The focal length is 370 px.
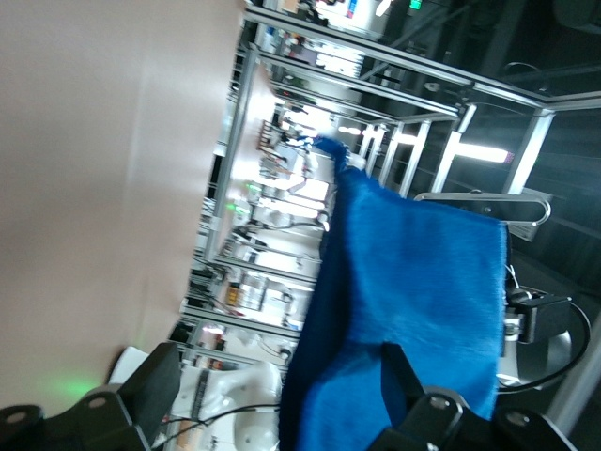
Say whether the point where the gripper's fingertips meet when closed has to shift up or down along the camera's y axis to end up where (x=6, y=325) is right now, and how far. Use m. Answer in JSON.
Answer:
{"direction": "down", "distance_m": 0.045}

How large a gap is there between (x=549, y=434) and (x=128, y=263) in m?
0.772

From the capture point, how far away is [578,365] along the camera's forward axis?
0.918 metres

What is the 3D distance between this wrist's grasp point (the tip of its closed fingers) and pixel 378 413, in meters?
0.052

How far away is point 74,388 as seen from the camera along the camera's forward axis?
62.5cm

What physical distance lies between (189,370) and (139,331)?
0.184 metres

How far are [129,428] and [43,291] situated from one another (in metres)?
0.468

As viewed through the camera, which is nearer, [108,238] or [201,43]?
[108,238]

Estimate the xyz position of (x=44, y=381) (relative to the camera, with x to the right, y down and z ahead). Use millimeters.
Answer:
(-370, 216, 516)

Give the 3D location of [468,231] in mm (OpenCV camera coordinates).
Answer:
(85, 1, 187)

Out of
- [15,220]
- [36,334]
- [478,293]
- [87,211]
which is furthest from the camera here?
[87,211]

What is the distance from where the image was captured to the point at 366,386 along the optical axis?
0.167 metres

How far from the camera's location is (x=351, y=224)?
0.178m

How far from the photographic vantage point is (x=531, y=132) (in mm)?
1321

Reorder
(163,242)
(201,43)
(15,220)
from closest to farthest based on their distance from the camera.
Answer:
(15,220) → (201,43) → (163,242)

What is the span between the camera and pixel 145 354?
2.981 feet

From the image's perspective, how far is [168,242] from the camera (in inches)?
40.55

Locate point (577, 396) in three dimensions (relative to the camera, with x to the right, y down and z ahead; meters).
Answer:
(0.696, 0.425, 0.919)

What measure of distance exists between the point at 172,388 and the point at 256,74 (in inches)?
82.12

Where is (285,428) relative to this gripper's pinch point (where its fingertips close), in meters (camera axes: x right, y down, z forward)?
(0.002, 0.031, 0.006)

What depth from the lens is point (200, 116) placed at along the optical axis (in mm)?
1044

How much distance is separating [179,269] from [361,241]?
1.186 meters

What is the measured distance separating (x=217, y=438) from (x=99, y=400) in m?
0.819

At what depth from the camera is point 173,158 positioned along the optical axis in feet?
2.881

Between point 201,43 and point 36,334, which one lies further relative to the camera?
point 201,43

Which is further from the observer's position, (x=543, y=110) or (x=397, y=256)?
(x=543, y=110)

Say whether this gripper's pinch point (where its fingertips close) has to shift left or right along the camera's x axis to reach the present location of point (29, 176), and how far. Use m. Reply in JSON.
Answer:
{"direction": "left", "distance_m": 0.279}
